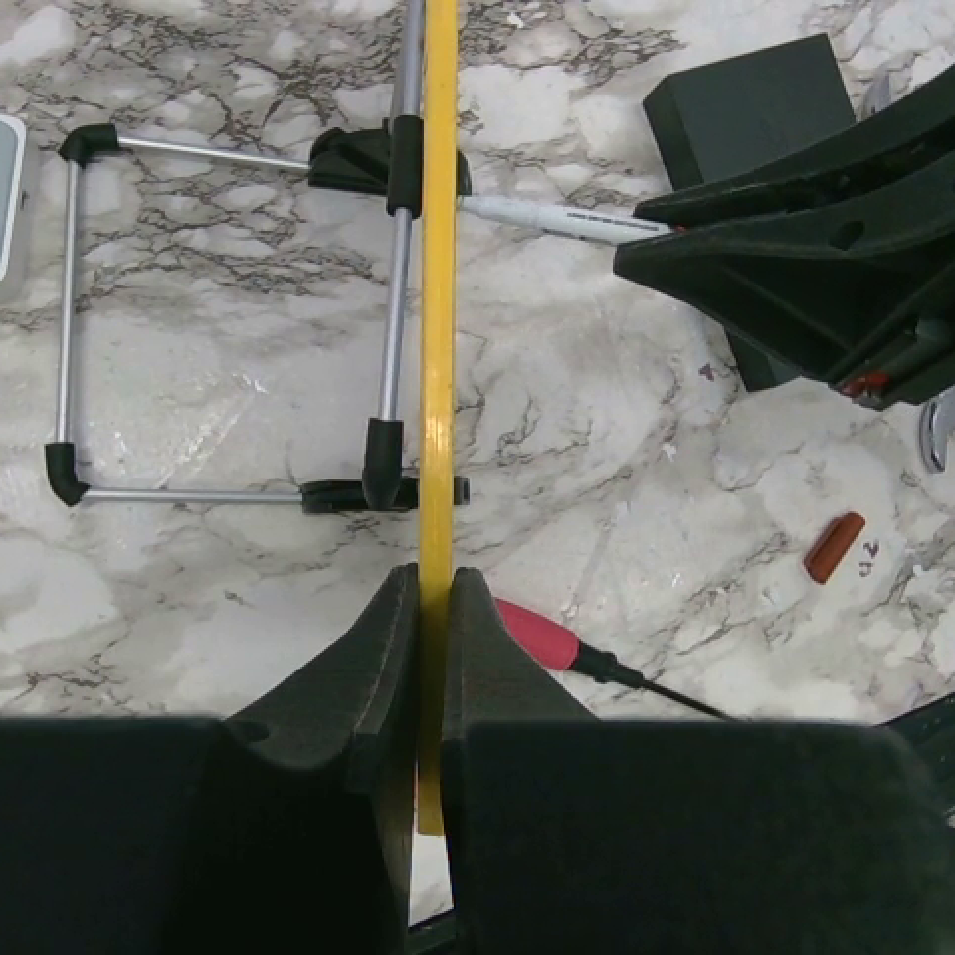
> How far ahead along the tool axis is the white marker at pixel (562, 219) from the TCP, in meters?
Along the tool axis, the white marker at pixel (562, 219) sits beyond the tool tip by 0.155 m.
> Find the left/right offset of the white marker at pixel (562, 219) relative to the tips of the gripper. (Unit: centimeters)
The horizontal offset in the image from the tool tip to the white marker at pixel (562, 219) is 3.6 cm to the right.
